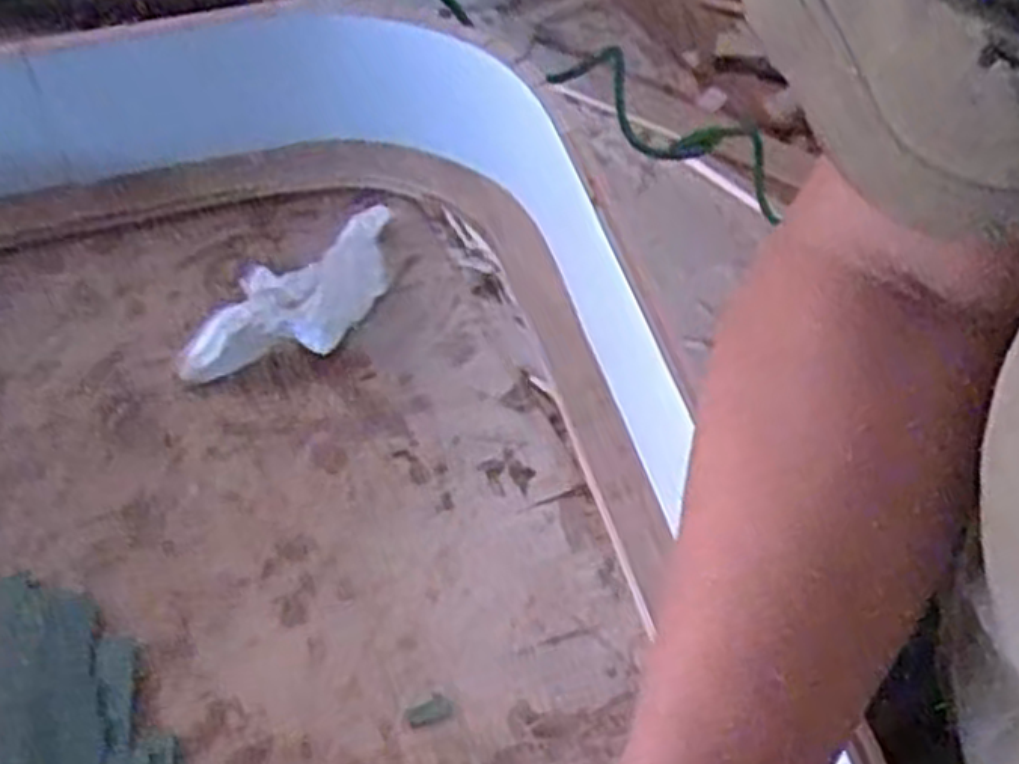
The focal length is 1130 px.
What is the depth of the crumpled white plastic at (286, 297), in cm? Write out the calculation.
Opposite edges: (178, 369), (387, 262)
Physical size ≈ 13.3 cm
Size in pixels = √((387 - 178)² + (369 - 262)²) = 235 px
Depth = focal length × physical size / size in pixels = 1130 × 13.3 / 235 = 64.0 cm
